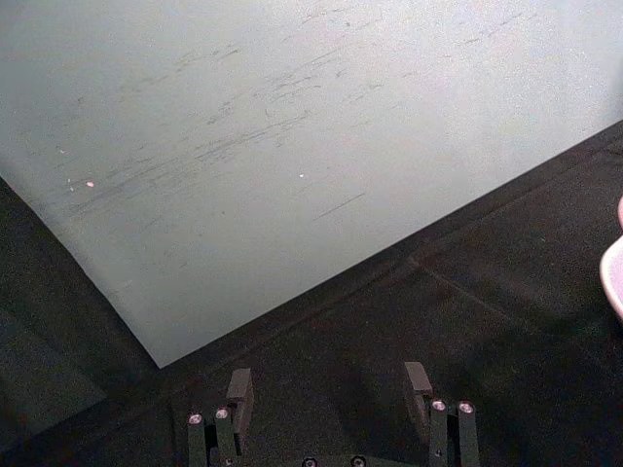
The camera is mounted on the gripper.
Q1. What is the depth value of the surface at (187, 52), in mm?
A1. 599

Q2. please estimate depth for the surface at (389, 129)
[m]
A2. 0.757

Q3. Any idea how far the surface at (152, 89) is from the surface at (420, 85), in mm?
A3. 490

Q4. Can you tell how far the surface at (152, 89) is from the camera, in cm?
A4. 59.9

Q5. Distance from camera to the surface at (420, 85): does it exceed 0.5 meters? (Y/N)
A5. Y

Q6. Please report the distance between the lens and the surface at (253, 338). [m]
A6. 0.406

